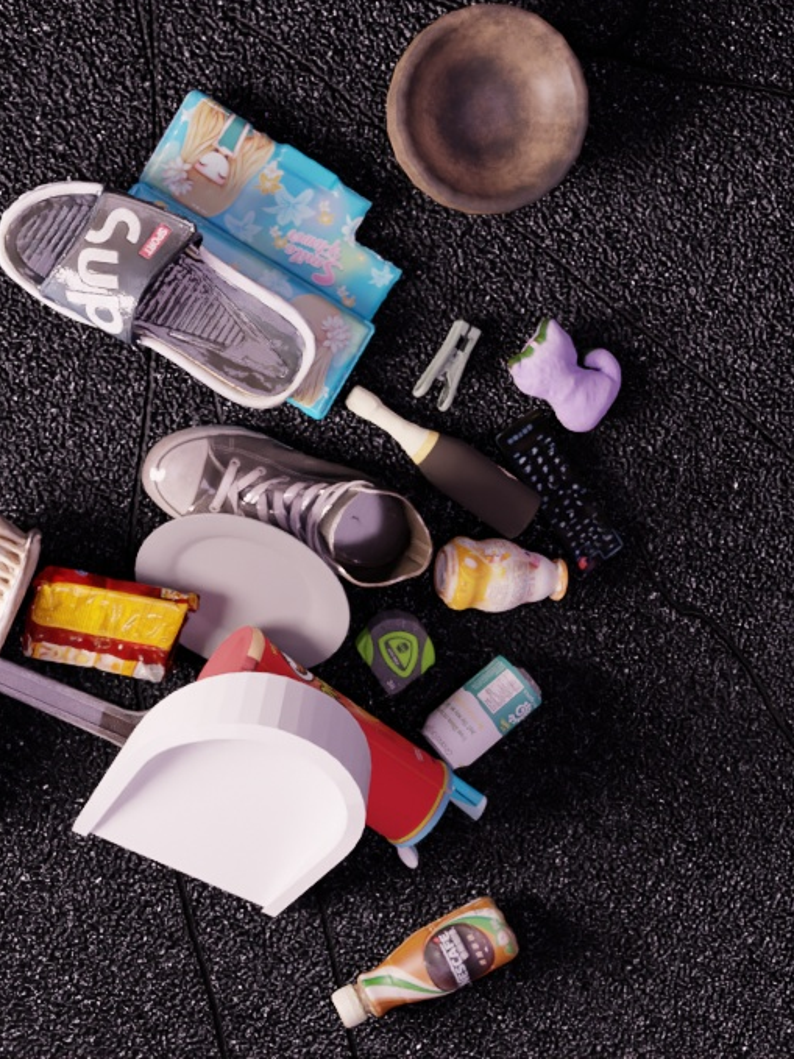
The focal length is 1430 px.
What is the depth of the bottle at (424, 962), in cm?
126.1
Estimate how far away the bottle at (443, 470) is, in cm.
120.5
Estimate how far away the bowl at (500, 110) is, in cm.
115.5
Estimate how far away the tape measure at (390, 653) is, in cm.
122.7
